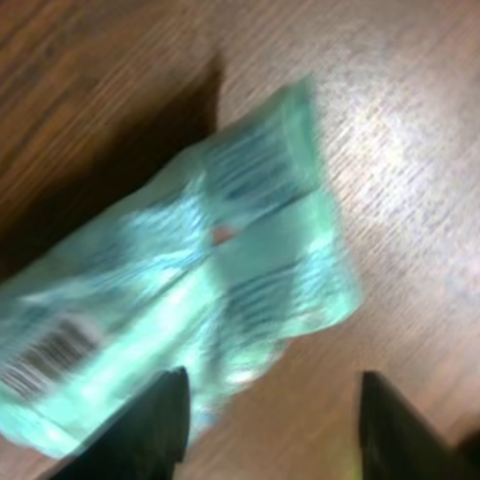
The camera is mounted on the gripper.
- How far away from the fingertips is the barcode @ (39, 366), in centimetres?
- Something like 5.6 centimetres.
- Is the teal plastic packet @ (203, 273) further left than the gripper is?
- yes
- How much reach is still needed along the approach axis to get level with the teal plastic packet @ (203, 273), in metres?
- 0.038 metres.
